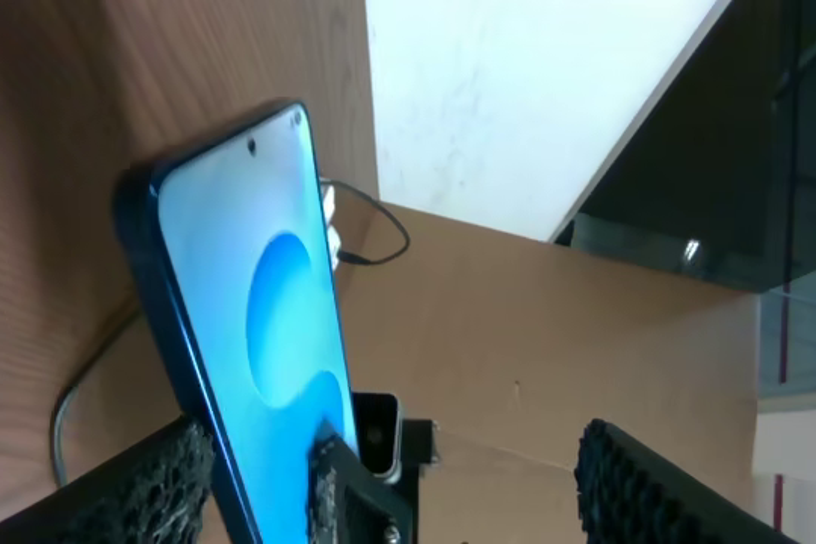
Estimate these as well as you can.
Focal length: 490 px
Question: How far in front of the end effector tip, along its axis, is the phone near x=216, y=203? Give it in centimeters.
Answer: ~1.8 cm.

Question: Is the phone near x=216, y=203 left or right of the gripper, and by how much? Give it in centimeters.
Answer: 3.4 cm to the left.

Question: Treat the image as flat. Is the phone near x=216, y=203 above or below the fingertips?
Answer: Above.

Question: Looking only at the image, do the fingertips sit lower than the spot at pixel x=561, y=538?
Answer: No.

